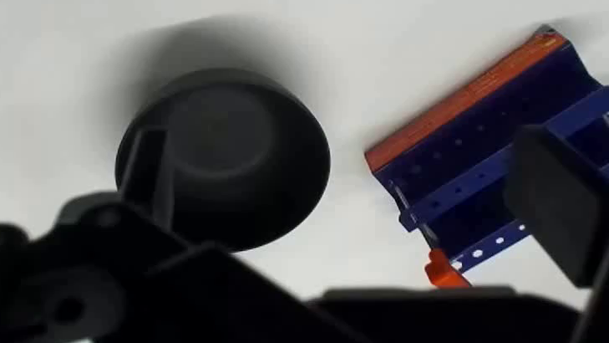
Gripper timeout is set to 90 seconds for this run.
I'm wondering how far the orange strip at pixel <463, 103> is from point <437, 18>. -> 7.9 cm
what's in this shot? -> A round black bowl and a blue and orange rack-like object on a white surface, with dark gripper parts in the foreground.
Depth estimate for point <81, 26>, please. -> 47.3 cm
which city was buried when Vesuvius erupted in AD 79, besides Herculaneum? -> Pompeii
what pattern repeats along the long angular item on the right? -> Rows of small holes
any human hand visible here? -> No, there's no human hand in view.
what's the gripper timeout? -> 90 seconds
